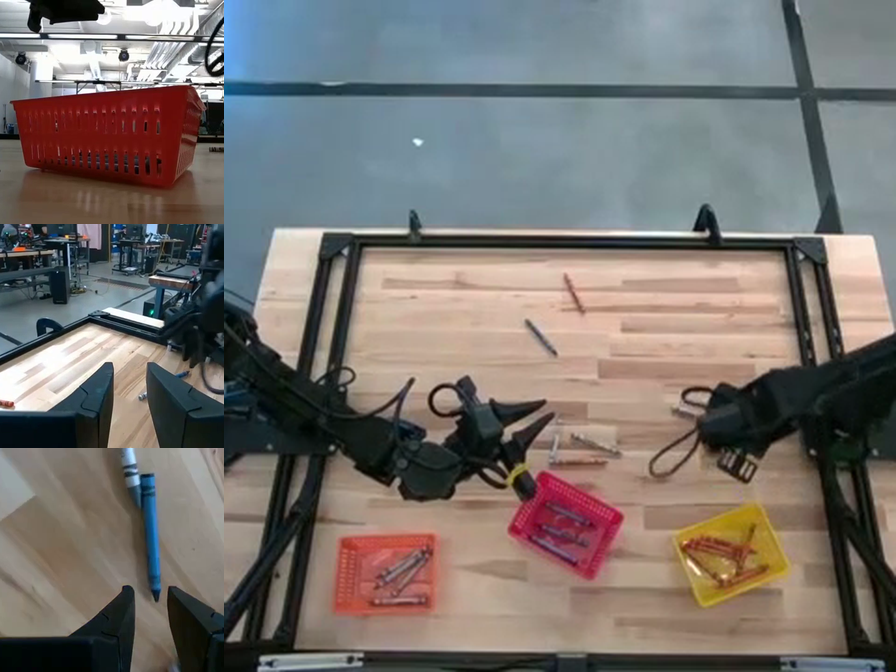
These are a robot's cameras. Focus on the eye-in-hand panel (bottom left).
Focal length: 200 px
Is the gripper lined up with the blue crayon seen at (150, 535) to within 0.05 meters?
yes
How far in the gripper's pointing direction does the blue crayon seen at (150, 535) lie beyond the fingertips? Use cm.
Around 3.7 centimeters forward.
